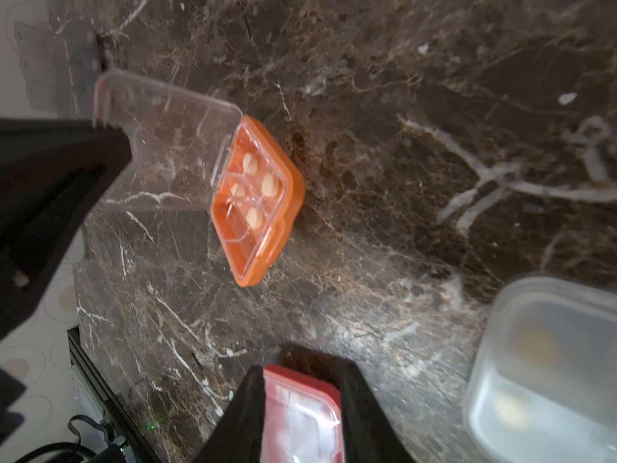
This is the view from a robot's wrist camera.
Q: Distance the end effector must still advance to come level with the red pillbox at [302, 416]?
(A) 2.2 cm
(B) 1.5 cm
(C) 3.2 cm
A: C
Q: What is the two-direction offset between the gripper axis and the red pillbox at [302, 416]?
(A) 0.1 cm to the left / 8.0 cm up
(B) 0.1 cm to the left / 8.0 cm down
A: B
